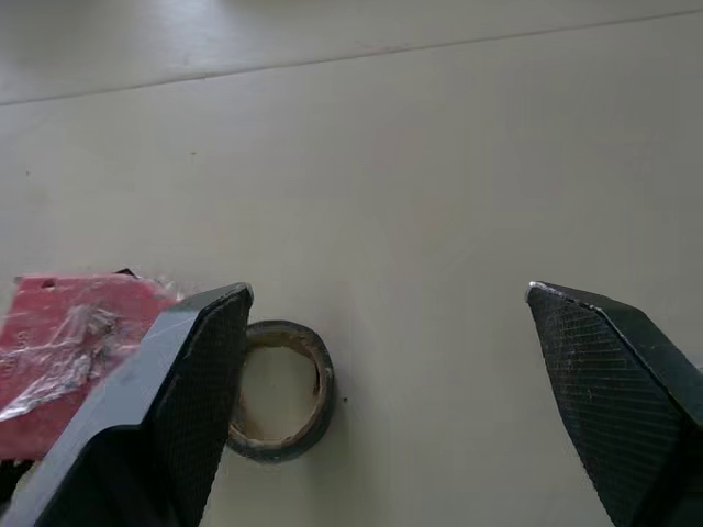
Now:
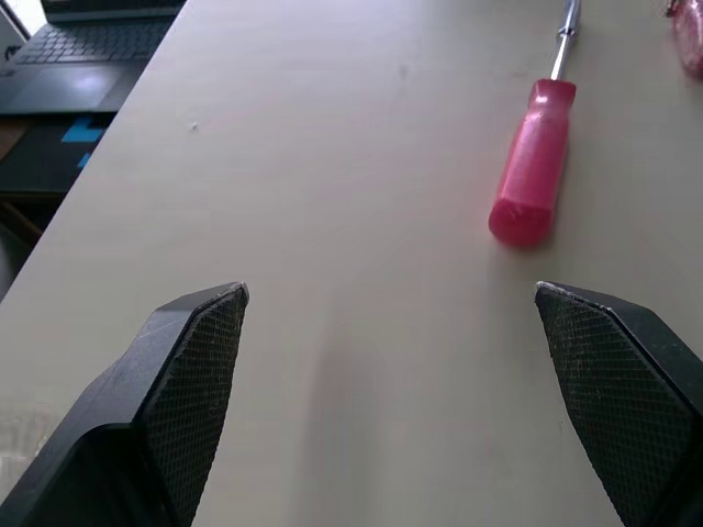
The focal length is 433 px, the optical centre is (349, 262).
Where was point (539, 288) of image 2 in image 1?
on the gripper
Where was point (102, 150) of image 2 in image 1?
out of view
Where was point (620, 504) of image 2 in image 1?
on the gripper
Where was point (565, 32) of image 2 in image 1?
out of view
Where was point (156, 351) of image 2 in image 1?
on the gripper
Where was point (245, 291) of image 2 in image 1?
on the gripper
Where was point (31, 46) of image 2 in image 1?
out of view
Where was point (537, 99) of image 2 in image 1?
out of view
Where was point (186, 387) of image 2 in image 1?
on the gripper
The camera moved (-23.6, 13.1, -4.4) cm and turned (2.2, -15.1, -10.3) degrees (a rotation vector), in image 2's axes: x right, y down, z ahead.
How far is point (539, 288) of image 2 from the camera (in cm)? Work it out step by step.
Match in image 1: it moves with the camera, so can't triangulate
Depth ≈ 10.0 cm
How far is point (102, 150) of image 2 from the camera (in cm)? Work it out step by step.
Match in image 1: out of view, so can't triangulate
Depth ≈ 22.0 cm
